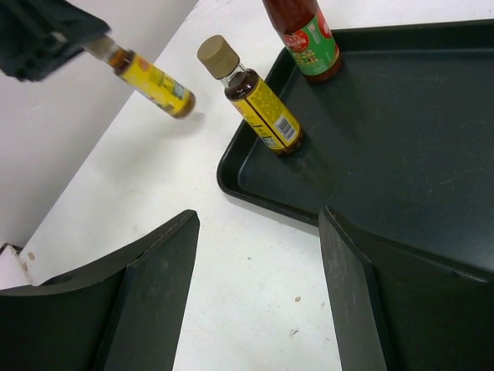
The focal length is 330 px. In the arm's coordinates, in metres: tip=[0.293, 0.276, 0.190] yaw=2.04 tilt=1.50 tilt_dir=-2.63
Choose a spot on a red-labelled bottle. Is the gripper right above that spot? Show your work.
Red-labelled bottle: pixel (290, 2)
Where the gripper would land: (364, 299)
Gap right in the image ~ 0.007 m (as if seen from straight overhead; perspective puts the point's pixel left of the landing spot)
Gap up in the image ~ 0.253 m
Image right, in the arm's axes = (cos(yaw), sin(yaw)) = (cos(2.04), sin(2.04)) = (-0.452, 0.892)
Image up, in the arm's axes = (-sin(yaw), cos(yaw)) = (-0.892, -0.452)
Move = gap right * image right + gap up * image up = 0.007 * (-0.452, 0.892) + 0.253 * (-0.892, -0.452) = (-0.229, -0.108) m
New position = tip + move = (0.293, 0.276) + (-0.229, -0.108) = (0.064, 0.168) m
Distance to move = sqrt((-0.229)**2 + (-0.108)**2) = 0.253 m
Lined up (within 0.02 m)? 0.253 >= 0.02, so no
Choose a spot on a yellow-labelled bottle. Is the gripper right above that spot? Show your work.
Yellow-labelled bottle: pixel (247, 92)
Where the gripper would land: (364, 299)
Gap right in the image ~ -0.047 m
Gap up in the image ~ 0.165 m
Image right, in the arm's axes = (cos(yaw), sin(yaw)) = (cos(2.04), sin(2.04)) = (-0.452, 0.892)
Image up, in the arm's axes = (-sin(yaw), cos(yaw)) = (-0.892, -0.452)
Move = gap right * image right + gap up * image up = -0.047 * (-0.452, 0.892) + 0.165 * (-0.892, -0.452) = (-0.126, -0.117) m
New position = tip + move = (0.293, 0.276) + (-0.126, -0.117) = (0.167, 0.159) m
Distance to move = sqrt((-0.126)**2 + (-0.117)**2) = 0.172 m
Lined up (within 0.02 m)? 0.172 >= 0.02, so no
